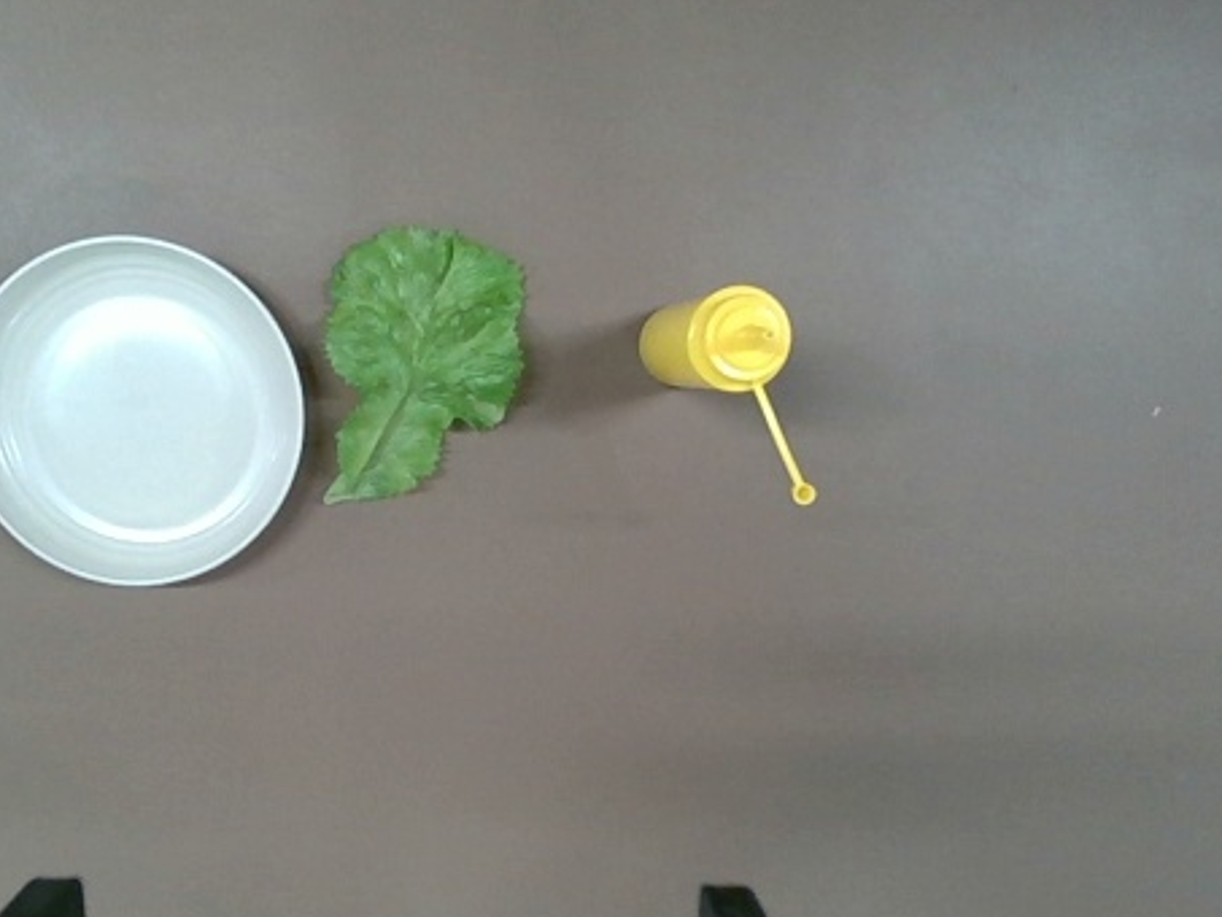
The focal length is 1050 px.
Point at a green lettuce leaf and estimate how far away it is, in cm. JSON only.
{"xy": [424, 298], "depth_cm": 58.7}
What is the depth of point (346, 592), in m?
0.635
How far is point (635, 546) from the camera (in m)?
0.630
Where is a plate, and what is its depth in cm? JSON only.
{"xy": [125, 378], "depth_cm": 60.9}
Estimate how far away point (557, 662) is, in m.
0.641
